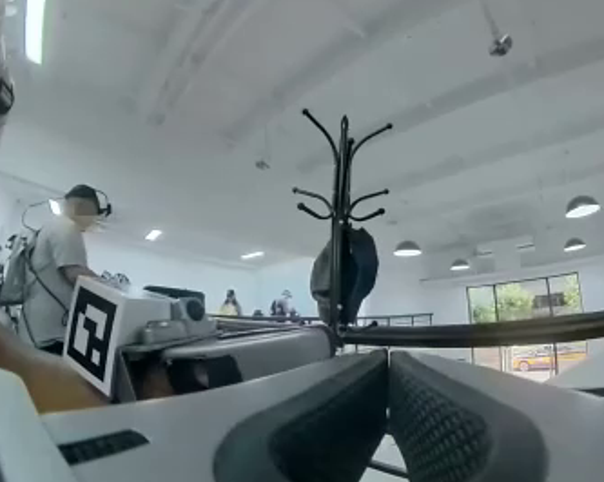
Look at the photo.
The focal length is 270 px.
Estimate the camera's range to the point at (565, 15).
approx. 1566 mm
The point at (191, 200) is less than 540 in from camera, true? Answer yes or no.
yes
